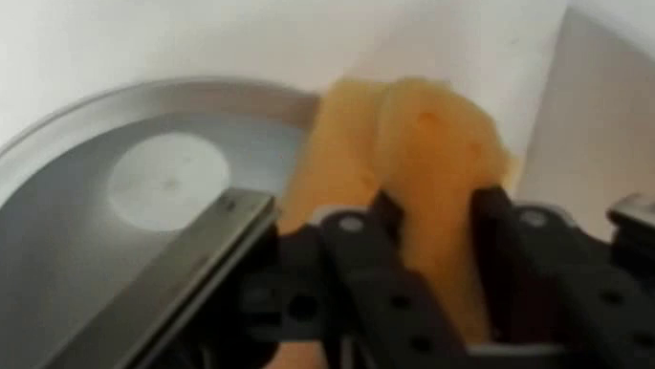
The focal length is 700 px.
### Straight-line distance, the spot at (421, 189) to the spot at (556, 296)?
a. 45 millimeters b. 118 millimeters c. 73 millimeters
a

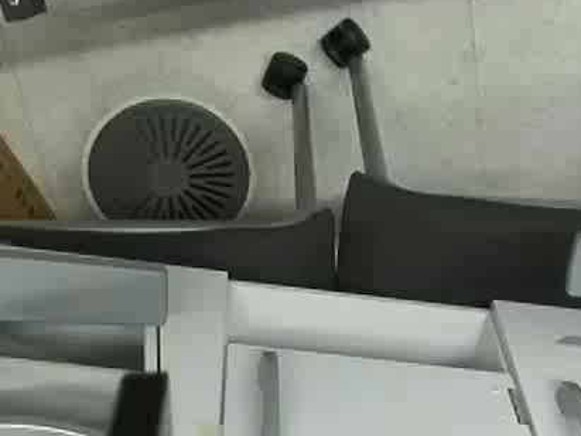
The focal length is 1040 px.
### Straight-line distance, the spot at (159, 215) to the spot at (101, 408)?
a. 737 millimeters b. 371 millimeters
a

